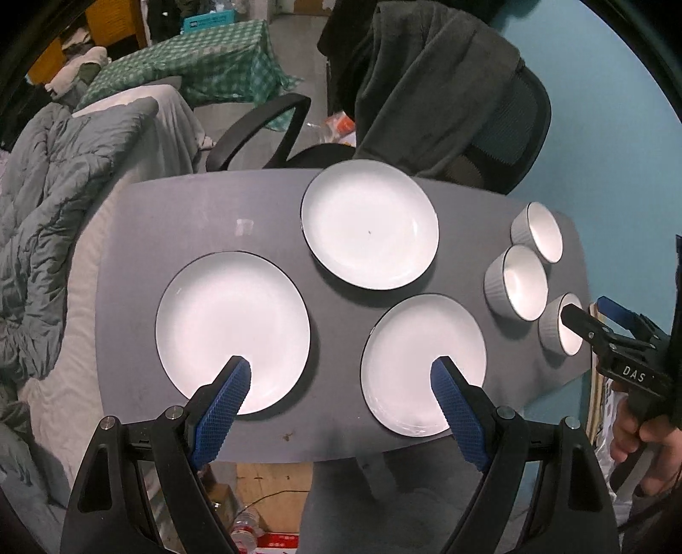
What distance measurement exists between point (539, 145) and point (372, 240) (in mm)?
369

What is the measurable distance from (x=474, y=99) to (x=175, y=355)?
0.597m

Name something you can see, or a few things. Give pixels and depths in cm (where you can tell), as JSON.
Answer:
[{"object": "grey table", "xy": [205, 222], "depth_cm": 28.0}, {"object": "black office chair", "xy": [503, 141], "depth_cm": 35.9}, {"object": "grey quilt", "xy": [51, 200]}]

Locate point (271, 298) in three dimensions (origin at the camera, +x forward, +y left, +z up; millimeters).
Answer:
(265, 70, -12)

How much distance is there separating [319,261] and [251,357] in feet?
0.429

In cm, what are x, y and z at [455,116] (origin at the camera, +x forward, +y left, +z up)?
(37.4, -21.9, 31.8)

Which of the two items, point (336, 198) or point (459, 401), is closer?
point (459, 401)

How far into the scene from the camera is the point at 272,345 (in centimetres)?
26.4

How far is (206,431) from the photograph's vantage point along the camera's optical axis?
66mm

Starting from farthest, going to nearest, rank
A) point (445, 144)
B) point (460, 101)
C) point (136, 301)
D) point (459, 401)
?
point (445, 144) → point (460, 101) → point (136, 301) → point (459, 401)

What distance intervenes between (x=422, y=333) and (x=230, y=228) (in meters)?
0.256

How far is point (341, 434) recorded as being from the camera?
10.26 inches

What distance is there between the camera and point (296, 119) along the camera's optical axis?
483mm

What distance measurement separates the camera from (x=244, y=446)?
243 millimetres

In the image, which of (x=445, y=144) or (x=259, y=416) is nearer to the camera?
(x=259, y=416)

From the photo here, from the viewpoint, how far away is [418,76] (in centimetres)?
33.6

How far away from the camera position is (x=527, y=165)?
337mm

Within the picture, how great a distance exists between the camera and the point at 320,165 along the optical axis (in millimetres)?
552
